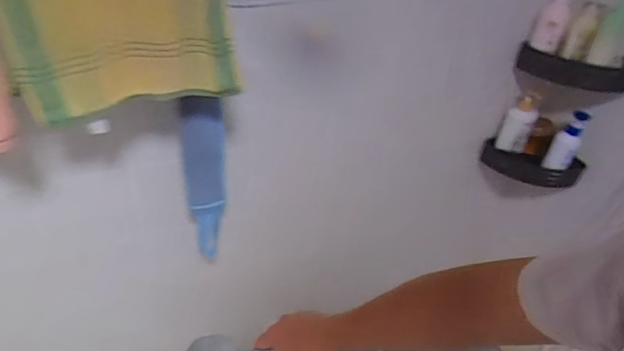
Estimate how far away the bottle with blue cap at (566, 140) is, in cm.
122.6
